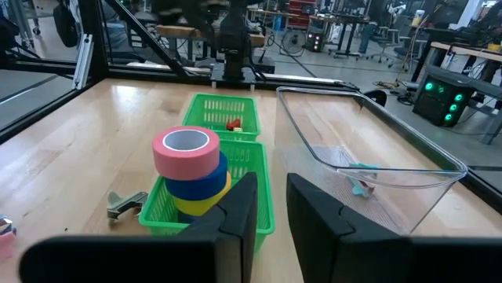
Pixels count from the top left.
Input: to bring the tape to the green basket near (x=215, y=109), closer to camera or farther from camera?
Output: farther
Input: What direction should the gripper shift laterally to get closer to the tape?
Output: left
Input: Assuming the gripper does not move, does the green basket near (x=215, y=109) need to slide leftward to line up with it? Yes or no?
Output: no
